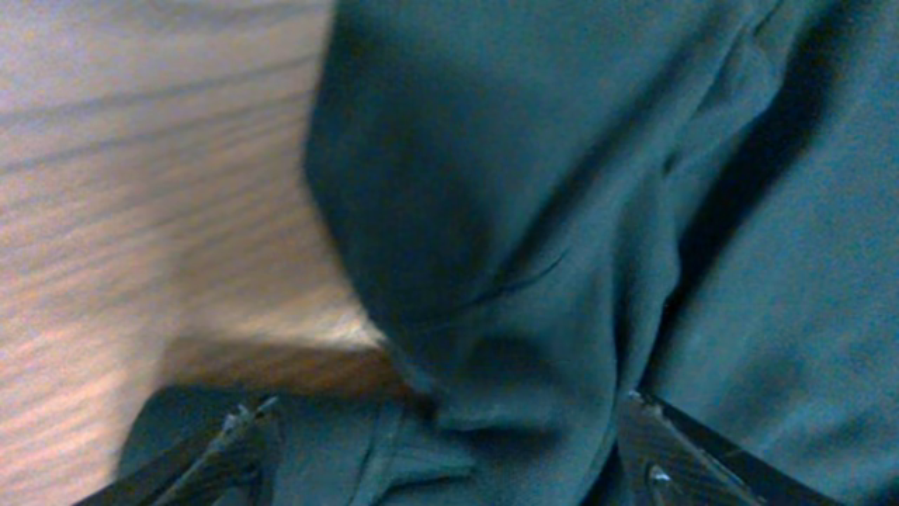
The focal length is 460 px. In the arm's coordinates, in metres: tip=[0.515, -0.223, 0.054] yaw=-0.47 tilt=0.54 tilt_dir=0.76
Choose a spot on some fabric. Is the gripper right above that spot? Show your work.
Fabric: pixel (604, 174)
Going straight down, the gripper lands at: (416, 364)
Offset right in the image ≈ 0.064 m
Offset up in the image ≈ 0.065 m
Image right, in the arm's axes = (cos(yaw), sin(yaw)) = (cos(-0.47), sin(-0.47)) = (0.892, -0.453)
Image up, in the arm's axes = (-sin(yaw), cos(yaw)) = (0.453, 0.892)
Move = offset right * image right + offset up * image up = 0.064 * (0.892, -0.453) + 0.065 * (0.453, 0.892) = (0.087, 0.029) m
Target = tip + move = (0.515, -0.223) + (0.087, 0.029) = (0.602, -0.194) m
Length of the move = sqrt(0.087^2 + 0.029^2) = 0.092 m
Lined up (within 0.02 m)? 0.092 >= 0.02, so no
